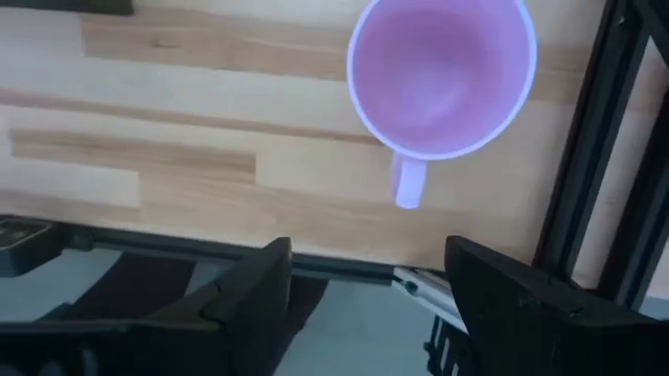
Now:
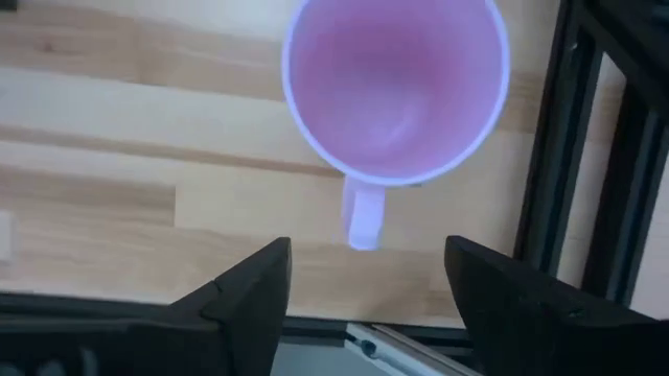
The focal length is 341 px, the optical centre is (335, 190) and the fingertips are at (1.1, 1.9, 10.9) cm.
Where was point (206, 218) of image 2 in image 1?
[281, 179]
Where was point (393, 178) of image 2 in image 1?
[431, 153]
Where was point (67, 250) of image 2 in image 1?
[177, 201]
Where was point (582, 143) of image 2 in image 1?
[620, 119]
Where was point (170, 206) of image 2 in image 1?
[252, 169]
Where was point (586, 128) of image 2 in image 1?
[627, 103]
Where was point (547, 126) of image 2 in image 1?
[588, 100]
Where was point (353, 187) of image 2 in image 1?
[401, 157]
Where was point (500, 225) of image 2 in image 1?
[535, 189]
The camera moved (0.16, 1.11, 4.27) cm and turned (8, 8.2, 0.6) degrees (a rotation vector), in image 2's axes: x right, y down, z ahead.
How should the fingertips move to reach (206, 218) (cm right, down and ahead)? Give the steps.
In image 1: (281, 179)
Lens distortion: small
Corrected for the turn = (281, 179) rotated by (-8, -8.2, -0.6) degrees = (229, 228)
Parallax in x = 229 - 206 = 23 px
Pixels from centre = 229 - 335 = -106 px
Depth = (focal length * move right - pixels from centre * move ahead) / parallax = (341 * 0.16 - (-106) * 4.27) / 23 = (54.56 - (-452.62)) / 23 = 507.18 / 23 = 22.1 cm
Right of the camera = (x - centre x) * depth / focal length = (206 - 335) * 22.1 / 341 = -8.4 cm
Down from the camera = (y - centre y) * depth / focal length = (218 - 190) * 22.1 / 341 = 1.8 cm
From the fingertips = (right, down, depth) - fingertips = (-8.4, 1.8, 22.1) - (1.1, 1.9, 10.9) = (-9.5, -0.1, 11.2) cm
Would the fingertips close on that exact spot? no
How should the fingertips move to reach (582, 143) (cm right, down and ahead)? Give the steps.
In image 1: (620, 119)
Lens distortion: small
Corrected for the turn = (620, 119) rotated by (-8, -8.2, -0.6) degrees = (541, 170)
Parallax in x = 541 - 582 = -41 px
Pixels from centre = 541 - 335 = 206 px
Depth = (focal length * move right - pixels from centre * move ahead) / parallax = (341 * 0.16 - 206 * 4.27) / (-41) = (54.56 - 879.62) / (-41) = -825.06 / (-41) = 20.1 cm
Right of the camera: about 14.8 cm
Down from the camera: about -2.8 cm
From the fingertips = (right, down, depth) - fingertips = (14.8, -2.8, 20.1) - (1.1, 1.9, 10.9) = (13.7, -4.7, 9.2) cm
Would the fingertips close on that exact spot? no
